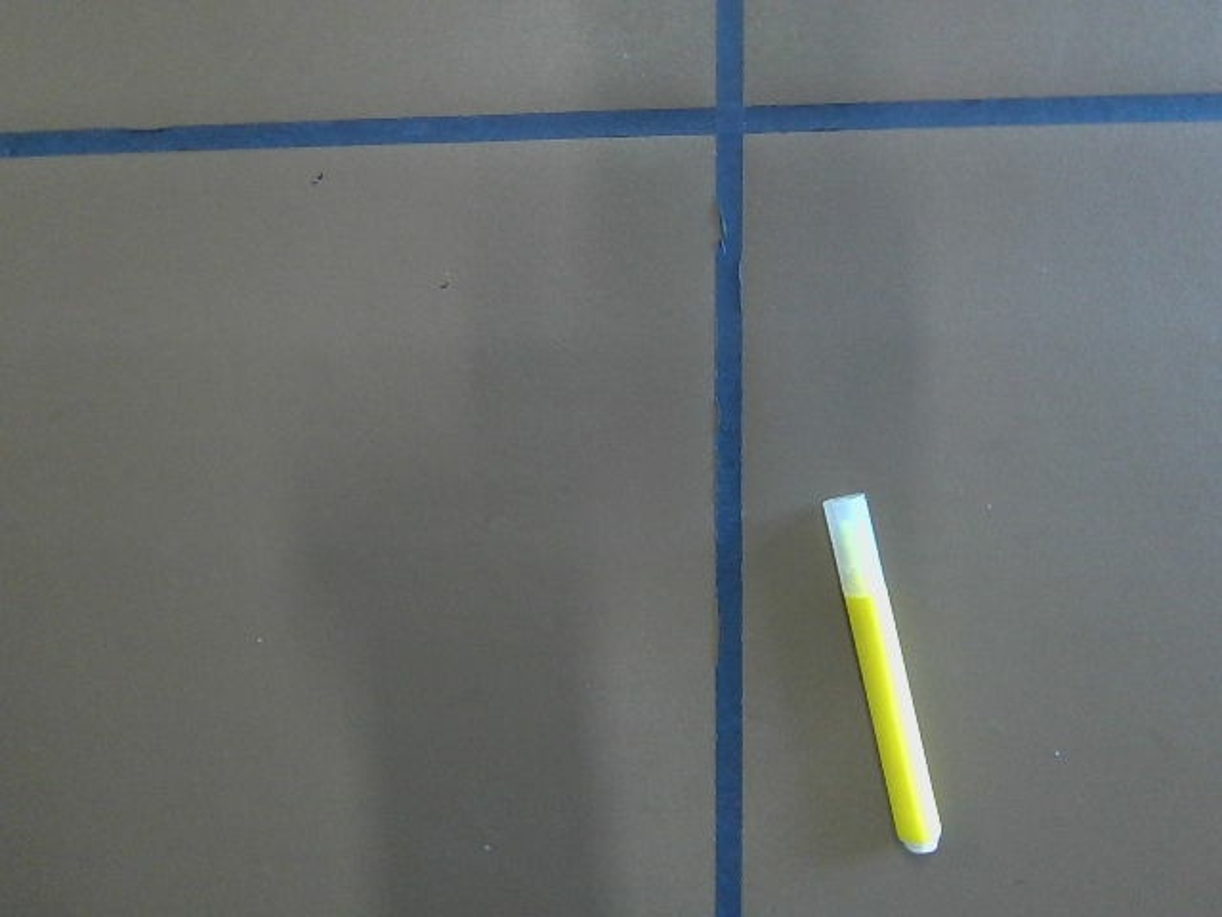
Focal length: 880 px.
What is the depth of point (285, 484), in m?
0.35
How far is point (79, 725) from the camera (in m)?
0.36
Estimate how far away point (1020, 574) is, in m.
0.33
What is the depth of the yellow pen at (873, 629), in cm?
32.7
